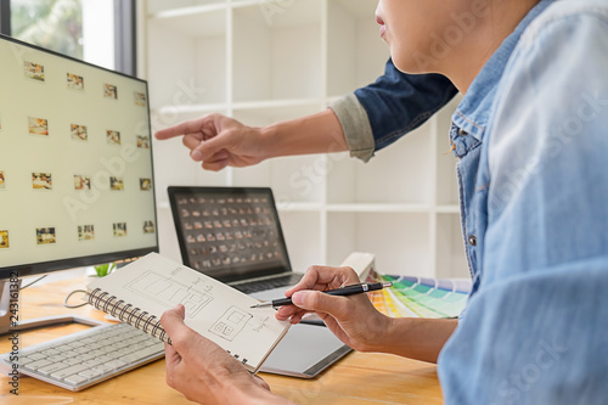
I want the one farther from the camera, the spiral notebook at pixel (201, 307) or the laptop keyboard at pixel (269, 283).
the laptop keyboard

